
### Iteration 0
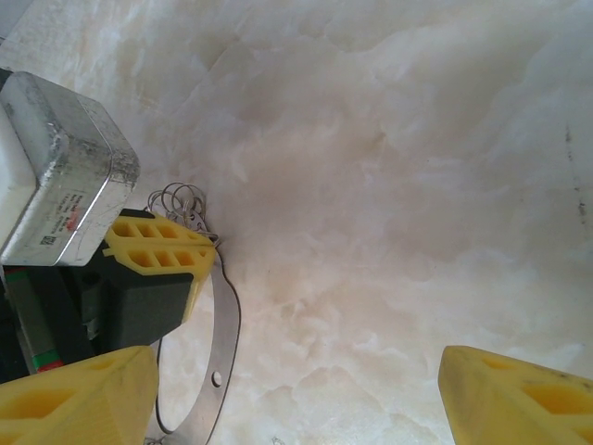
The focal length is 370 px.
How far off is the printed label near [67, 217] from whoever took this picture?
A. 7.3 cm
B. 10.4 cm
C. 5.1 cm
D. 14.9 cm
B. 10.4 cm
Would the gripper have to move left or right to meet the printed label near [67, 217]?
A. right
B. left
B. left

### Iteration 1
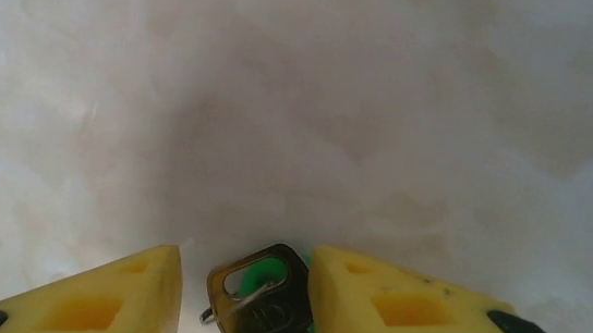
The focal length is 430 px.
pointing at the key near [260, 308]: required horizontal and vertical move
Right: 0.3 cm / down: 1.2 cm

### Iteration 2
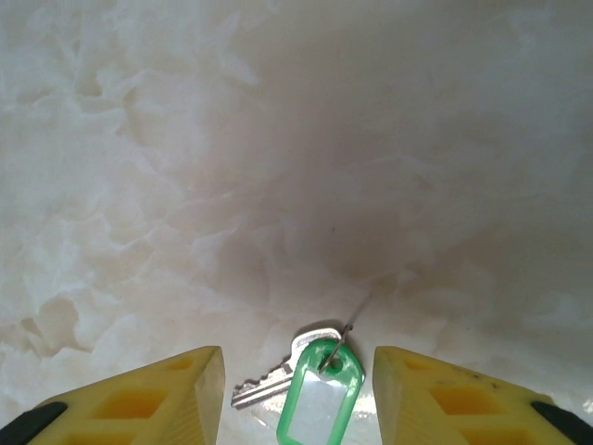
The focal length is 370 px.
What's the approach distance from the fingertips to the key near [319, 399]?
1.7 cm

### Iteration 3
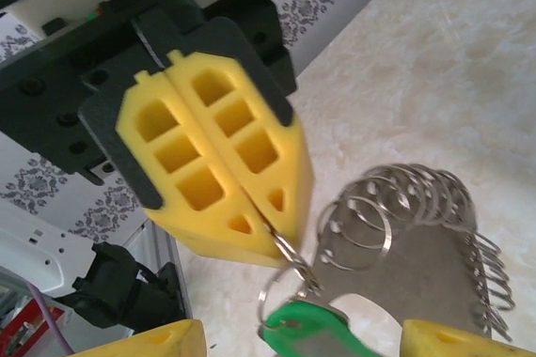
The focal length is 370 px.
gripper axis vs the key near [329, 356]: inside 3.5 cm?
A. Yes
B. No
A. Yes

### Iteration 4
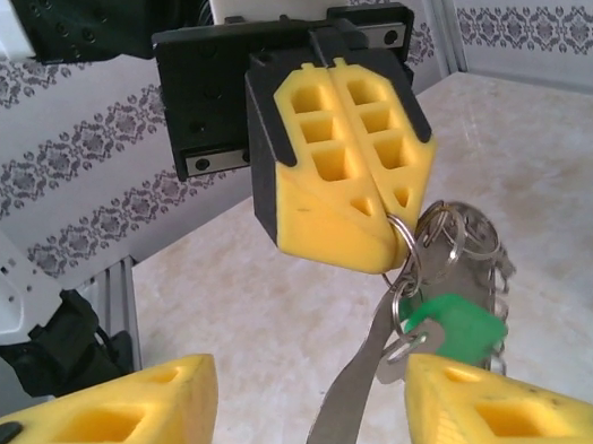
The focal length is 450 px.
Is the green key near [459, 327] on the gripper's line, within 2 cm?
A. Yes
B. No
B. No

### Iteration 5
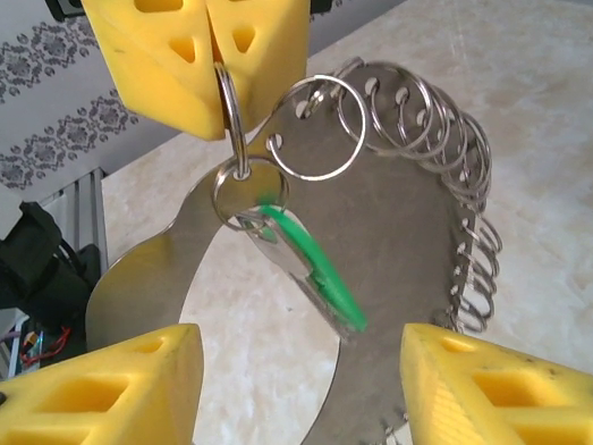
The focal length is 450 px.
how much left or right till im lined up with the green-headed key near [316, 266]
Right: 0.4 cm
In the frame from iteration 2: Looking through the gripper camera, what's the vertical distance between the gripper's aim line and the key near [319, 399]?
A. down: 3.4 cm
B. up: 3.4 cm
A. down: 3.4 cm
